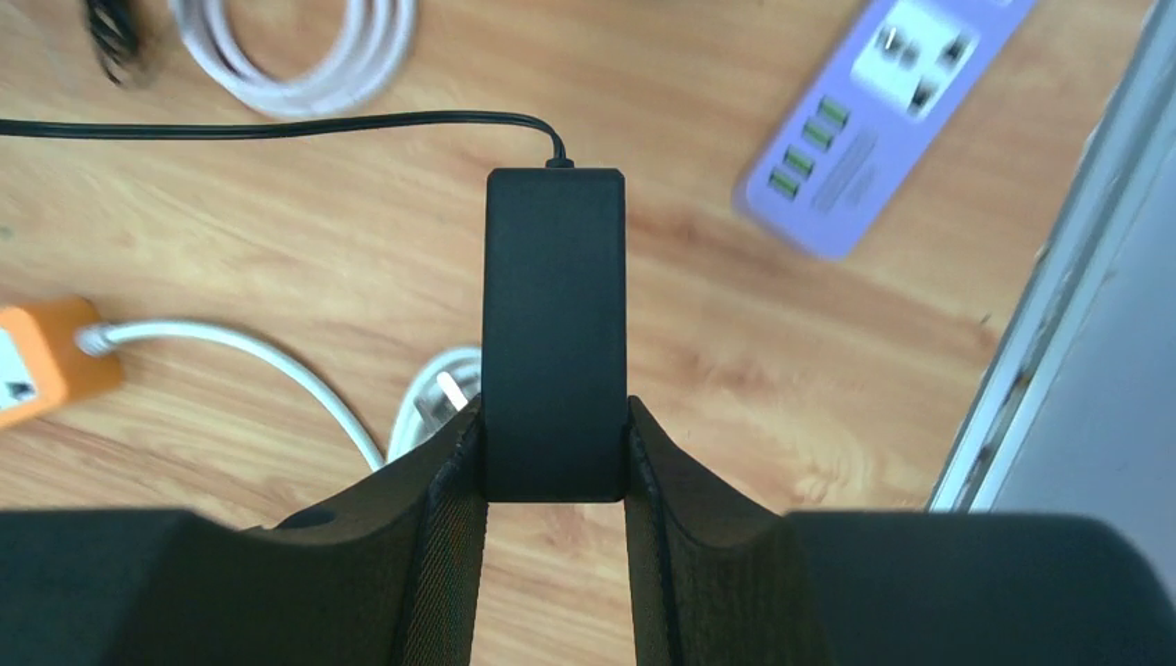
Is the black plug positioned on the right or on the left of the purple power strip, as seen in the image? Left.
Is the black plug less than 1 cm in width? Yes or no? No.
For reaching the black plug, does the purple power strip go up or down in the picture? Down.
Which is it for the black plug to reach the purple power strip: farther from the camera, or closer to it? Farther.
